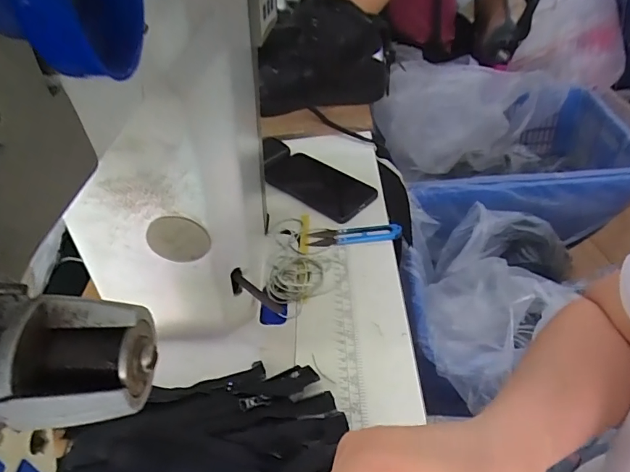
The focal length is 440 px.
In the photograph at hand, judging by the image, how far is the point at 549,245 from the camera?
0.84 metres

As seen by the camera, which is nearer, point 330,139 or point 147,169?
point 147,169

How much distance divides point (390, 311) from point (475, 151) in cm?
83.0

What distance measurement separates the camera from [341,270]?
50.4cm

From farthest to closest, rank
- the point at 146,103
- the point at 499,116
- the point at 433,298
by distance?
the point at 499,116, the point at 433,298, the point at 146,103

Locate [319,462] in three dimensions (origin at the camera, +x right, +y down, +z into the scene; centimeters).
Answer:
(0.4, 17.6, 33.9)

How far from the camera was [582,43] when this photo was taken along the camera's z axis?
172.1cm

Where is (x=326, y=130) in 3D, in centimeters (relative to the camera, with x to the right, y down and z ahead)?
(2.1, -18.4, 75.9)

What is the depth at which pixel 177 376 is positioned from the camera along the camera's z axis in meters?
0.41

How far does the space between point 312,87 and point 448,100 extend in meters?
0.41

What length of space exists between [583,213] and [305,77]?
649mm

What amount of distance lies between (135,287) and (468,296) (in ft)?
1.57

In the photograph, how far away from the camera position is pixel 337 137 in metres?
0.75

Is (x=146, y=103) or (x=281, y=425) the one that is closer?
(x=146, y=103)

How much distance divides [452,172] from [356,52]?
426 mm

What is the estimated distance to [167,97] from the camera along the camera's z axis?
0.872ft

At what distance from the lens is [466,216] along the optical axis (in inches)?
35.32

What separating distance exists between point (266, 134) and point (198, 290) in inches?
17.98

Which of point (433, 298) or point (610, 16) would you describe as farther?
point (610, 16)

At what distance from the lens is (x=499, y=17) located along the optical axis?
50.84 inches

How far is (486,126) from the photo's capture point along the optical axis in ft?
3.38

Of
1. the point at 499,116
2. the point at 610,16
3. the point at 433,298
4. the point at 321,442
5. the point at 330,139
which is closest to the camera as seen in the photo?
the point at 321,442

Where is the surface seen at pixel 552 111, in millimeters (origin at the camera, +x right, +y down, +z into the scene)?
(642, -338, 1129)
